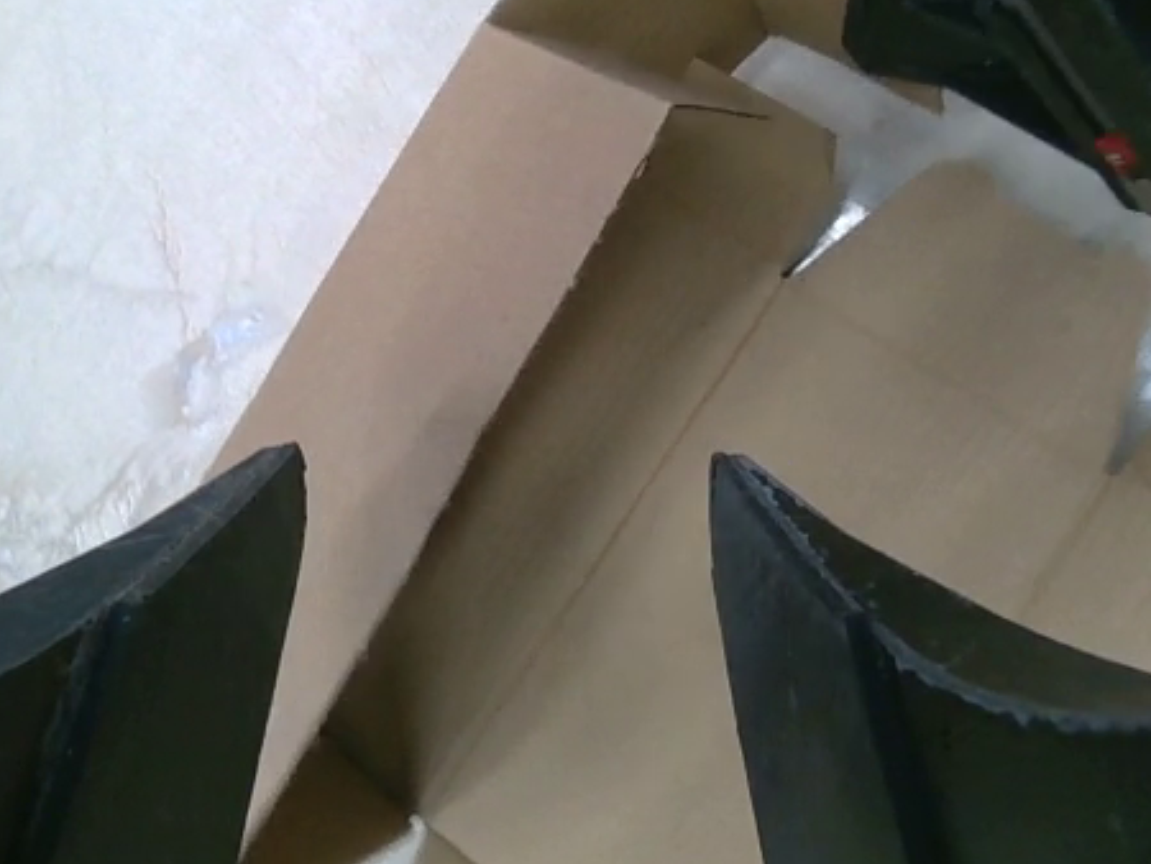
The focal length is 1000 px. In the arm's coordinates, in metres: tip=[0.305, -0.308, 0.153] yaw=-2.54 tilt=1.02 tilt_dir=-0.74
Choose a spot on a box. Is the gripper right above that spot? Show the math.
Box: pixel (538, 773)
Going straight down, the gripper lands at: (686, 461)
Error right in the image ≈ -0.042 m
Error up in the image ≈ -0.086 m
Image right, in the arm's axes = (cos(yaw), sin(yaw)) = (cos(-2.54), sin(-2.54)) = (-0.824, -0.566)
Image up, in the arm's axes = (-sin(yaw), cos(yaw)) = (0.566, -0.824)
Move = error right × image right + error up × image up = -0.042 × (-0.824, -0.566) + (-0.086) × (0.566, -0.824) = (-0.014, 0.095) m
New position = tip + move = (0.305, -0.308) + (-0.014, 0.095) = (0.291, -0.213) m
Length of the move = √((-0.014)² + 0.095²) = 0.096 m
Lined up (within 0.02 m)? 0.096 ≥ 0.02, so no
